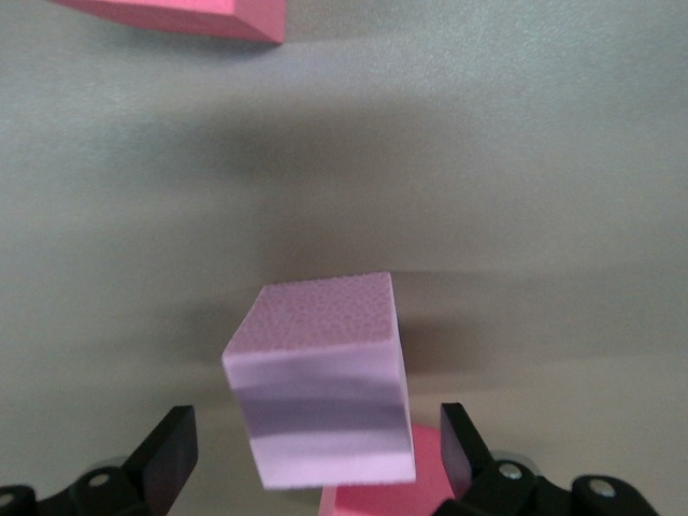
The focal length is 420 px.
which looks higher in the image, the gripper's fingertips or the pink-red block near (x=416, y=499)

The gripper's fingertips.

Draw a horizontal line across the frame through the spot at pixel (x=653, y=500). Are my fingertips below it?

No.

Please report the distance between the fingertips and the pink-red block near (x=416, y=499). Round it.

0.06 m.

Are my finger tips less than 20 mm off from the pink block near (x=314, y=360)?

No.

